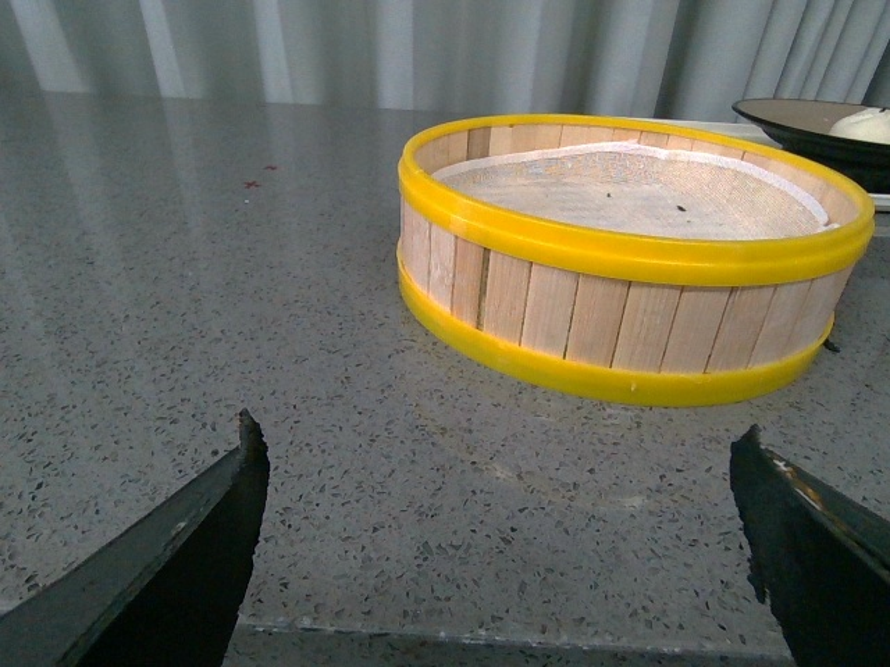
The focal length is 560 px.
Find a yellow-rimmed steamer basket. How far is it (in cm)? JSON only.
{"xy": [591, 311], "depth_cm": 20.2}
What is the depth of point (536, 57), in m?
0.677
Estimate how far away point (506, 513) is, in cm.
17.0
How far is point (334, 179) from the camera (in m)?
0.453
